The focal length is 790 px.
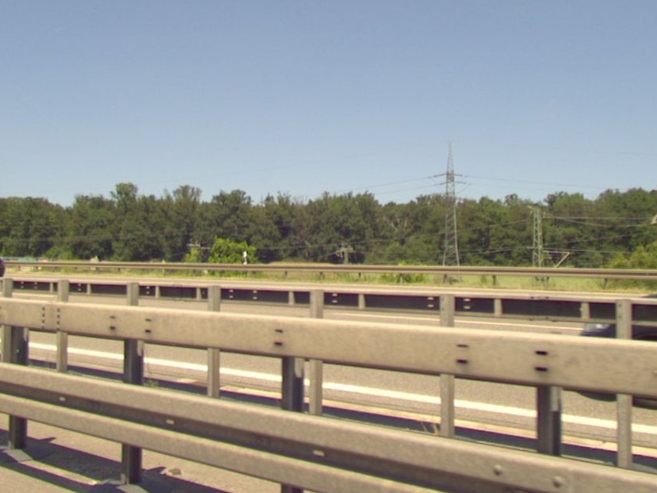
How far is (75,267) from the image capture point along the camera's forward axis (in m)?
44.4

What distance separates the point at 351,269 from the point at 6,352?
21.4m

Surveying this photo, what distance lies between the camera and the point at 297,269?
3445 centimetres

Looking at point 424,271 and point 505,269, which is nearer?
point 505,269

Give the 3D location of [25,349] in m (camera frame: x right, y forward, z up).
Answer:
(-4.94, 12.56, -1.64)

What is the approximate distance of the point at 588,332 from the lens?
3017 millimetres

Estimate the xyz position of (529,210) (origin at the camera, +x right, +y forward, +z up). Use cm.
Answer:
(1538, 6211, 273)

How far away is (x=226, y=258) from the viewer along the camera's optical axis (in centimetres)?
4385

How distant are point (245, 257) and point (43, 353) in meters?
24.5

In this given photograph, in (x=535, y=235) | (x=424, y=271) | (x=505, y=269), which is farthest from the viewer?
(x=535, y=235)

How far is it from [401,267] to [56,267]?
69.5 feet

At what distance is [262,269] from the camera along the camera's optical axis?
35.6m

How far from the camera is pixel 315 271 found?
1333 inches

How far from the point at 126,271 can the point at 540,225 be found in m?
33.1

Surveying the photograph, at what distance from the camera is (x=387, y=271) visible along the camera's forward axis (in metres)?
31.7

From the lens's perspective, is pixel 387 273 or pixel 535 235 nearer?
pixel 387 273

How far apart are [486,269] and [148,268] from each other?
18.8m

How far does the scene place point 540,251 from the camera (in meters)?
60.6

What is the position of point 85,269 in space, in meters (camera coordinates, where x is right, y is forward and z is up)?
(-13.79, 43.79, -1.25)

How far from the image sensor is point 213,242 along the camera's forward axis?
148 ft

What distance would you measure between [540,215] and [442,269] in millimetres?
33024

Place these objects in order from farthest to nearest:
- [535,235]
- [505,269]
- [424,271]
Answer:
[535,235] → [424,271] → [505,269]
